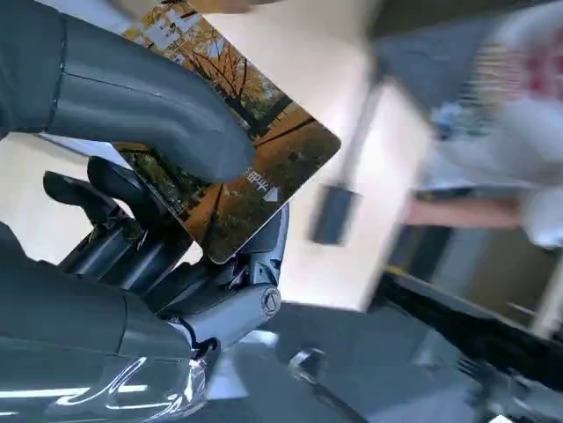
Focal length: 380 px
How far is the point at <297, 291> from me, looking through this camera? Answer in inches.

about 19.5 in

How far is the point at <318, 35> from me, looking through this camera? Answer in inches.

about 15.0 in

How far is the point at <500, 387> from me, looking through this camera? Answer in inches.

about 67.7 in

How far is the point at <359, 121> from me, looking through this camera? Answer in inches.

about 18.4 in

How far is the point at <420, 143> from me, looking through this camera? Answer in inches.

about 23.1 in

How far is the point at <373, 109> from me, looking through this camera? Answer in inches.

about 18.7 in

